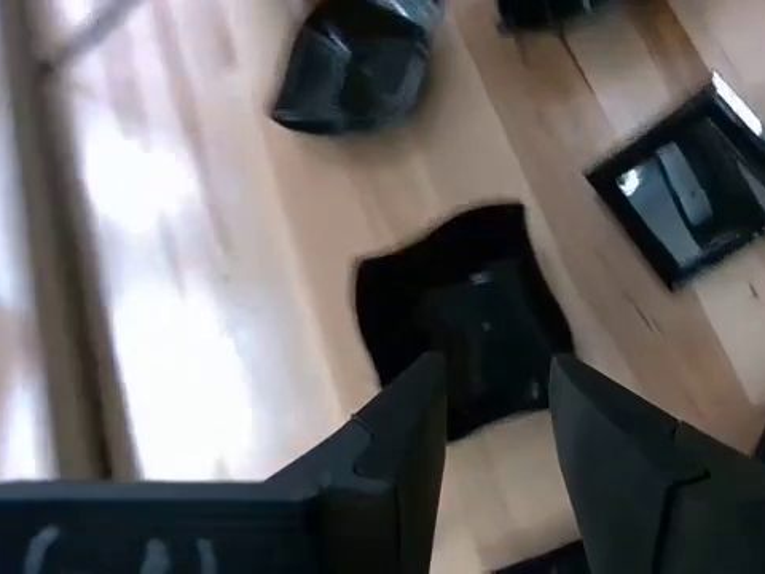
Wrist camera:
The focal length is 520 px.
- Looking at the image, how far left or right of the fingertips is the square plate at (464, 319), in cm? Tell me briefly.
- Maybe 0.8 cm to the left.
- how far forward along the approach axis is the square plate at (464, 319) relative to the finger tips
(in cm) Tell me briefly.
- Roughly 12.3 cm.
